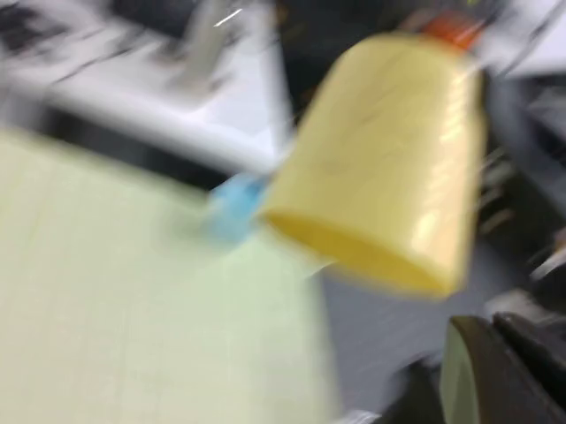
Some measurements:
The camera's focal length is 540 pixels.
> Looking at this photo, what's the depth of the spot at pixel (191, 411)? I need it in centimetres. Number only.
58.2
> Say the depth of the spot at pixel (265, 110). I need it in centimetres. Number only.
133.5
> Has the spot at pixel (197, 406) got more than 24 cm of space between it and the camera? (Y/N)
Y
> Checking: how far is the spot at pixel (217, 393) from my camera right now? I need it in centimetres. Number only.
61.3
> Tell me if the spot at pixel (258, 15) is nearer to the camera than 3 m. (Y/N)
Y
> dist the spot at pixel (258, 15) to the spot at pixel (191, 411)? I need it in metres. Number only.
1.751
